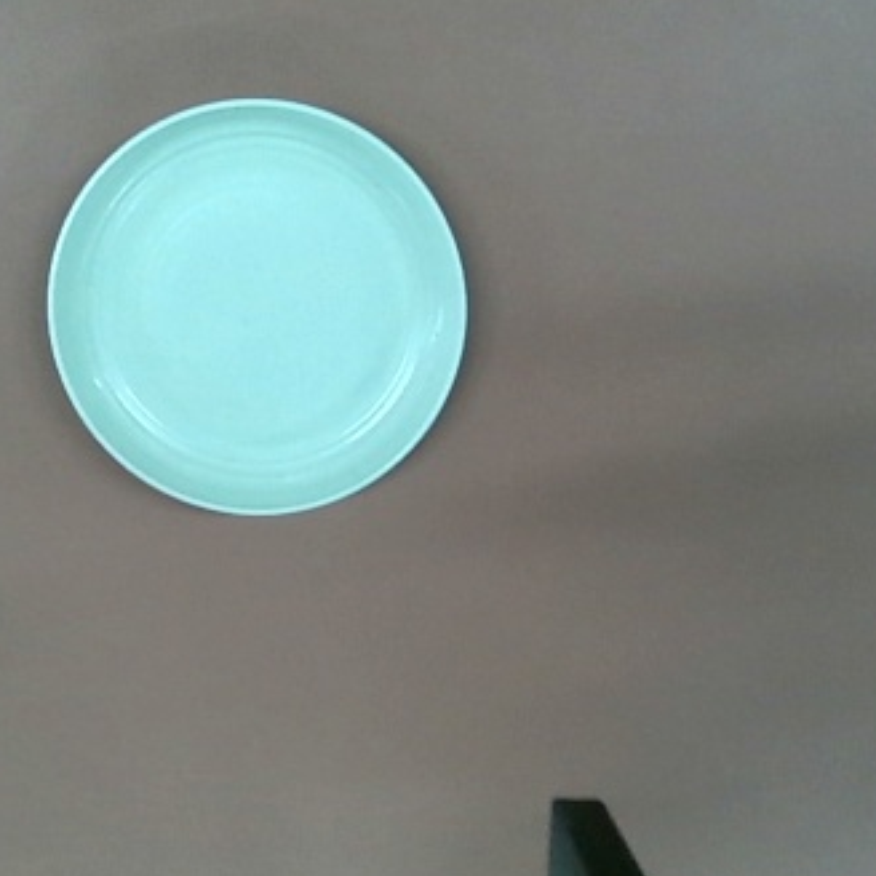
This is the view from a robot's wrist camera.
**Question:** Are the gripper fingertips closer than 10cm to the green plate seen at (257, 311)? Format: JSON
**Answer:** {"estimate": false}

